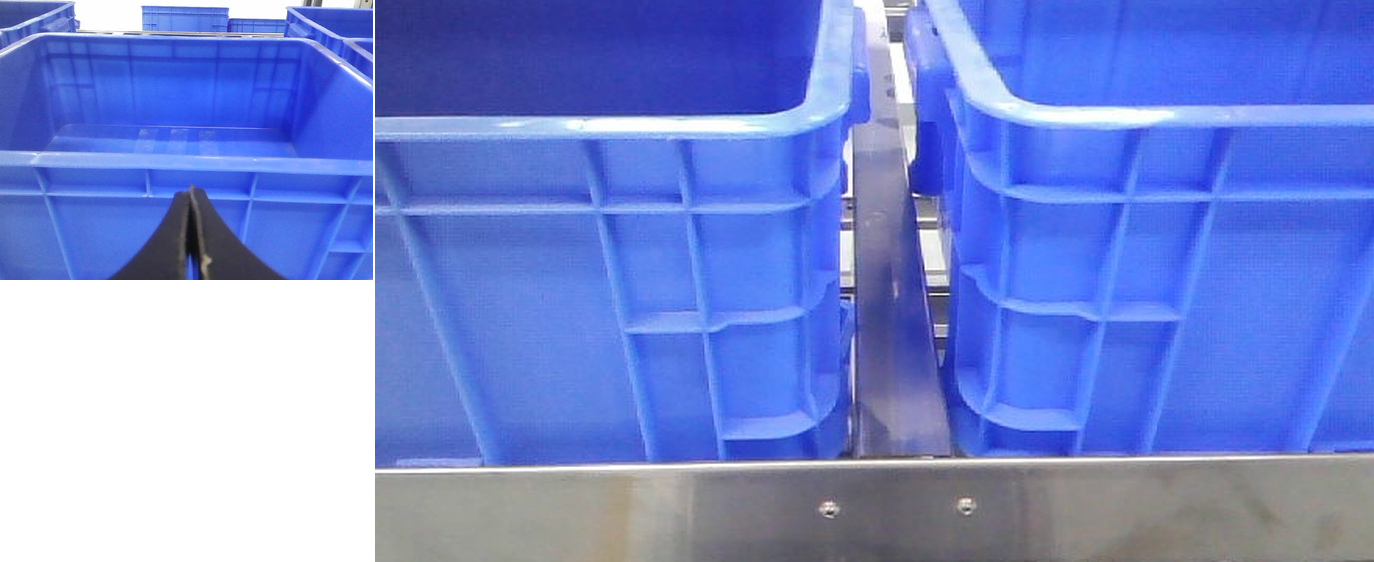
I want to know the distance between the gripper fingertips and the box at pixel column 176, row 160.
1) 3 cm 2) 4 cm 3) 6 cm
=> 3) 6 cm
